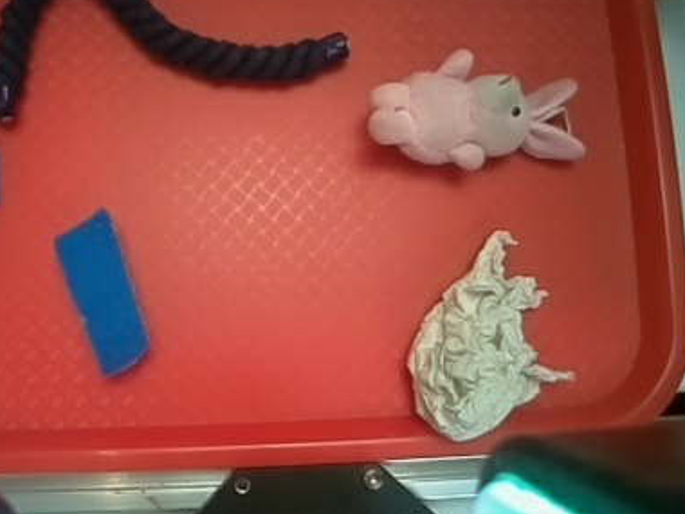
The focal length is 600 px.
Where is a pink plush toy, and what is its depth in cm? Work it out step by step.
Location: (471, 116)
Edge pixels: (467, 50), (479, 167)
Size in pixels = √((479 − 467)² + (167 − 50)²) = 118 px
True size ≈ 5.3 cm
Depth = focal length × true size ÷ size in pixels = 600 × 5.3 ÷ 118 = 26.9 cm
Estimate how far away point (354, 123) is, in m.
0.29
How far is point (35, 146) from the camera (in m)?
0.29
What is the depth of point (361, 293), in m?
0.29
